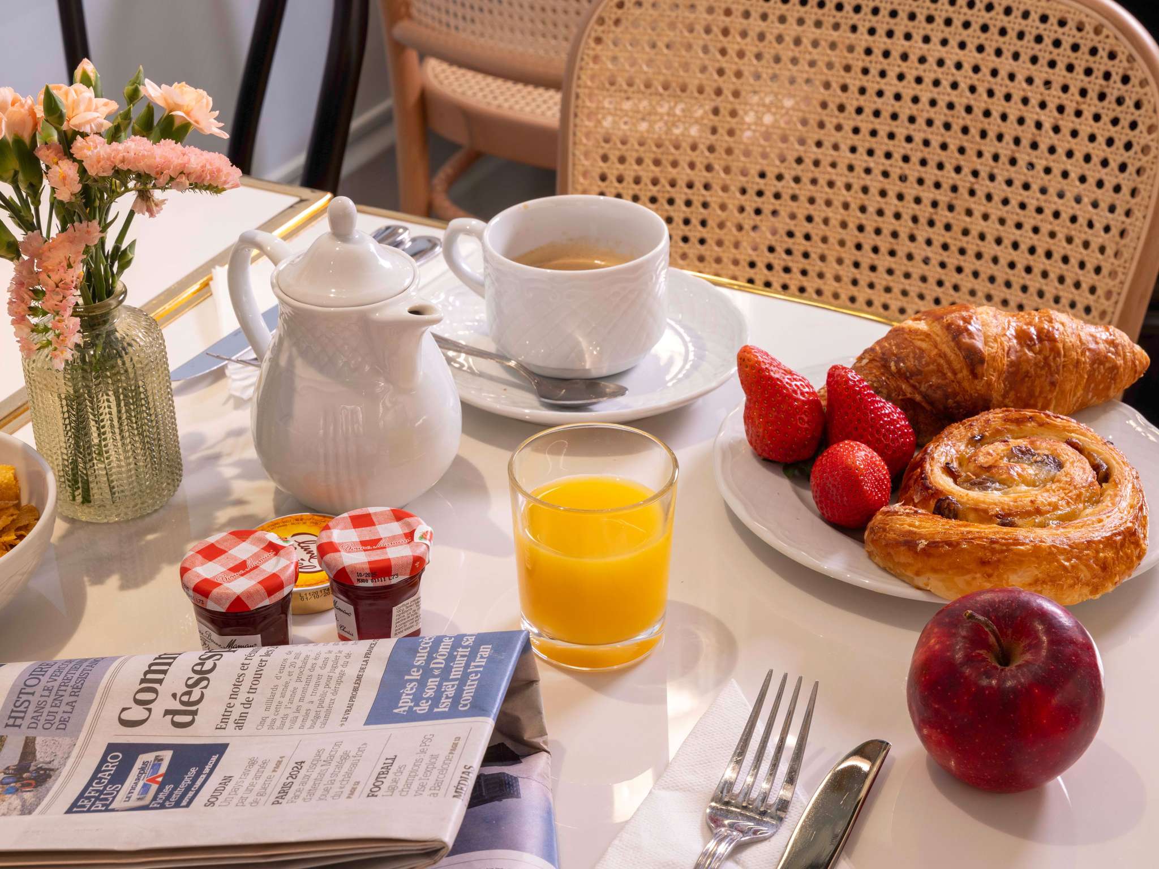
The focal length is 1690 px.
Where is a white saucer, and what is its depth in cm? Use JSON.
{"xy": [647, 382], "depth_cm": 82.4}
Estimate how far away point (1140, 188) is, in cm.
92.5
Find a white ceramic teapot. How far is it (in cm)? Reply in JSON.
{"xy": [346, 371], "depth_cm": 69.5}
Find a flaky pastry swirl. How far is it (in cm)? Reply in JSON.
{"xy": [1014, 510], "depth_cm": 68.3}
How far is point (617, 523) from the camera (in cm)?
64.8
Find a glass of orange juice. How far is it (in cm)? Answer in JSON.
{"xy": [593, 541], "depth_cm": 65.2}
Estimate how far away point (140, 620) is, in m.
0.683
